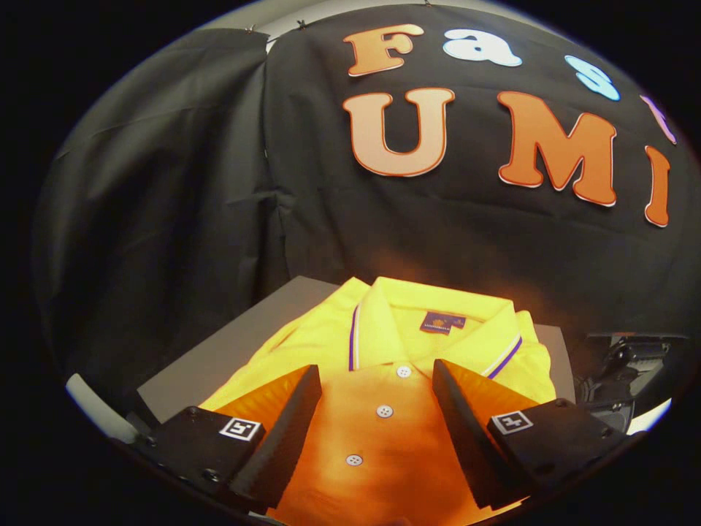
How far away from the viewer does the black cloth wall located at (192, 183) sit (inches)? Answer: 19.8 in
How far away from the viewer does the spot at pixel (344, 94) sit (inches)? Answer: 21.9 in
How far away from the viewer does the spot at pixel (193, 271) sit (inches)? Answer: 22.8 in
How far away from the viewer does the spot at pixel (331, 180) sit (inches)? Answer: 28.7 in
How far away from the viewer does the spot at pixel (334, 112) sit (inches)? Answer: 23.7 in
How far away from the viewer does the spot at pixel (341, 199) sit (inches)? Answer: 29.4 in
